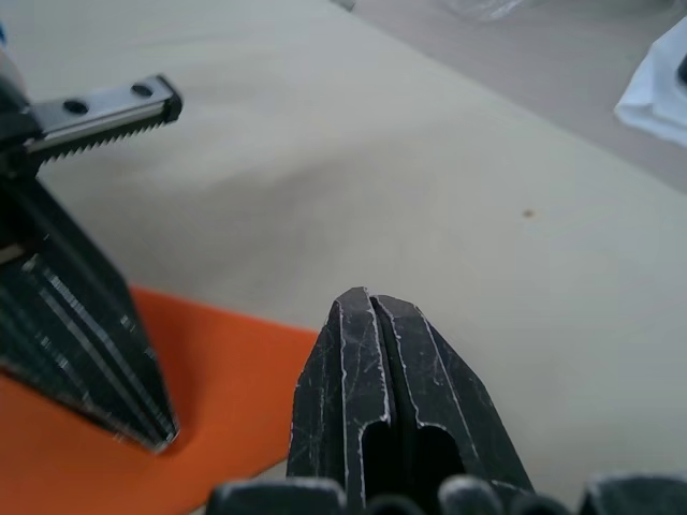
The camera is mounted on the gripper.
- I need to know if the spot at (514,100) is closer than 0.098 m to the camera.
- No
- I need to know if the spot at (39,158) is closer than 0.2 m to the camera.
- Yes
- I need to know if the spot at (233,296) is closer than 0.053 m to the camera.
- No
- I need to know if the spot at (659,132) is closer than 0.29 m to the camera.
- Yes
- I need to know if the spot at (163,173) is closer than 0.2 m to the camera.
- Yes
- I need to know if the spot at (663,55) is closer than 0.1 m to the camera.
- No
